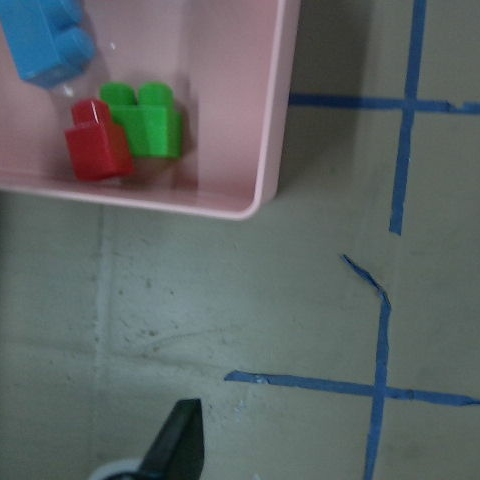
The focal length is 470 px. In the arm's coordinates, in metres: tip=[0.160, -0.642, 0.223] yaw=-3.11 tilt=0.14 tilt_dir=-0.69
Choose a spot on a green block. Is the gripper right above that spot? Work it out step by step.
Green block: pixel (150, 121)
Spot straight below the gripper: (352, 304)
Offset right in the picture: about -0.149 m
Offset up in the picture: about 0.149 m
Picture right, in the arm's axes = (cos(yaw), sin(yaw)) = (cos(-3.11), sin(-3.11)) = (-1.000, -0.032)
Picture up, in the arm's axes = (-sin(yaw), cos(yaw)) = (0.032, -1.000)
Move = offset right * picture right + offset up * picture up = -0.149 * (-1.000, -0.032) + 0.149 * (0.032, -1.000) = (0.154, -0.144) m
Goal = tip + move = (0.160, -0.642) + (0.154, -0.144) = (0.314, -0.786) m
Length of the move = sqrt(0.154^2 + (-0.144)^2) = 0.211 m
Lined up (within 0.02 m)? 0.211 >= 0.02, so no
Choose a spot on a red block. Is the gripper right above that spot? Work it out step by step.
Red block: pixel (98, 151)
Spot straight below the gripper: (352, 304)
Offset right in the picture: about -0.178 m
Offset up in the picture: about 0.123 m
Picture right, in the arm's axes = (cos(yaw), sin(yaw)) = (cos(-3.11), sin(-3.11)) = (-1.000, -0.032)
Picture up, in the arm's axes = (-sin(yaw), cos(yaw)) = (0.032, -1.000)
Move = offset right * picture right + offset up * picture up = -0.178 * (-1.000, -0.032) + 0.123 * (0.032, -1.000) = (0.182, -0.117) m
Goal = tip + move = (0.160, -0.642) + (0.182, -0.117) = (0.342, -0.759) m
Length of the move = sqrt(0.182^2 + (-0.117)^2) = 0.216 m
Lined up (within 0.02 m)? 0.216 >= 0.02, so no
